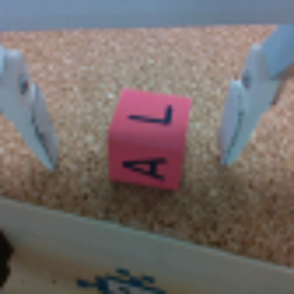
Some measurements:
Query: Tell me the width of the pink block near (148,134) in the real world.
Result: 0.033 metres.
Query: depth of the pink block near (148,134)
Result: 0.159 metres.
